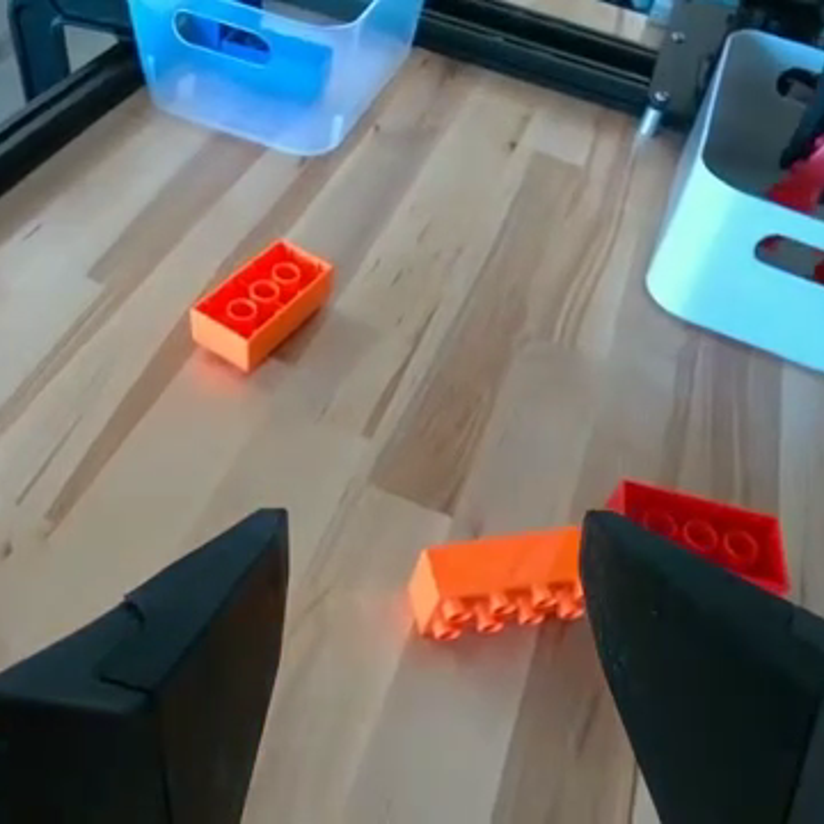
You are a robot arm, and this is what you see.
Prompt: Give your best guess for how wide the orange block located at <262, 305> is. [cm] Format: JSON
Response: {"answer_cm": 3.8}

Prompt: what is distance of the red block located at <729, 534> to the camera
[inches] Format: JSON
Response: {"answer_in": 11.2}

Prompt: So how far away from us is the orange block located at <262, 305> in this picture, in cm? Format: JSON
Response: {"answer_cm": 33.1}

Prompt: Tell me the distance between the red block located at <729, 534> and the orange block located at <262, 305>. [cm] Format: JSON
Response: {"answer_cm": 21.5}

